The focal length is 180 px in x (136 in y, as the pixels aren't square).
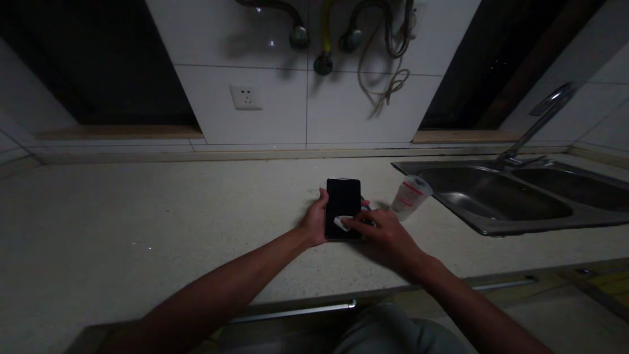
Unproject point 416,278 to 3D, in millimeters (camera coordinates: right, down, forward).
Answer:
(158, 208, 272)

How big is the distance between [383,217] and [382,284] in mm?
138

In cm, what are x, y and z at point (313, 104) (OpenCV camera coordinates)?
(-0.4, -32.6, 60.2)

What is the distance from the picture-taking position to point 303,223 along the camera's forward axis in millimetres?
325

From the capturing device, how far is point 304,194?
0.508 meters

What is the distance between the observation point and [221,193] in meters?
0.502

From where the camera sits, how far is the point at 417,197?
13.80 inches

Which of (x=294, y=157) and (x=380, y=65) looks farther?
(x=294, y=157)

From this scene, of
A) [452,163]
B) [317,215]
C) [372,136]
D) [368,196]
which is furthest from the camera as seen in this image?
[452,163]

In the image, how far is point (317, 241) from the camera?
32.4 cm

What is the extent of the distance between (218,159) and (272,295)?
2.012 feet

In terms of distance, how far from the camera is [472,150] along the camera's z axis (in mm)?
838

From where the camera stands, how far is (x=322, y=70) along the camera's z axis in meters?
0.536

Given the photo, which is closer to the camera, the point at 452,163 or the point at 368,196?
the point at 368,196

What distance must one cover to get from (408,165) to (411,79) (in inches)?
15.32

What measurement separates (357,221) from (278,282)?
0.603 ft

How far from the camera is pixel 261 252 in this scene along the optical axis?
0.279 m

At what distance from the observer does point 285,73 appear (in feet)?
1.737

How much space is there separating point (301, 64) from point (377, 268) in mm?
693

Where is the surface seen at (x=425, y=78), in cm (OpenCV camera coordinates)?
(35.8, -42.0, 57.5)

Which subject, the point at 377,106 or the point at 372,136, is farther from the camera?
the point at 372,136

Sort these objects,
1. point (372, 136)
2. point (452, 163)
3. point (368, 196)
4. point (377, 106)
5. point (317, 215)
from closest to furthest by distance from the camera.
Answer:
point (317, 215), point (368, 196), point (377, 106), point (372, 136), point (452, 163)

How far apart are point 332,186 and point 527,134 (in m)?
0.784
